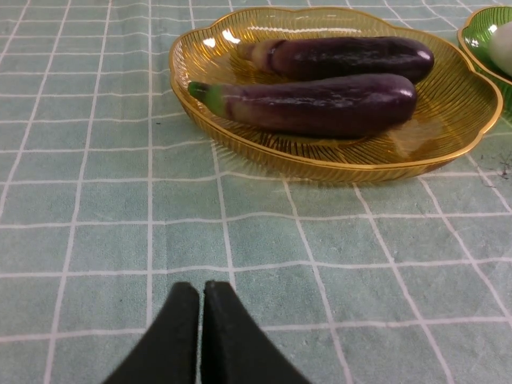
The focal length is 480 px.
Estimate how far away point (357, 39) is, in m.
0.408
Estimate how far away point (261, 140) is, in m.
0.366
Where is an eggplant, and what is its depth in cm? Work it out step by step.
Position in the image: (302, 59)
Endpoints: (237, 56), (434, 60)
Size in pixels = sqrt((434 - 237)**2 + (60 - 56)**2) = 197 px
True size ~ 16.4 cm
Distance = focal length * true size / size in pixels = 480 * 16.4 / 197 = 40.0 cm
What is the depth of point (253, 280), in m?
0.267
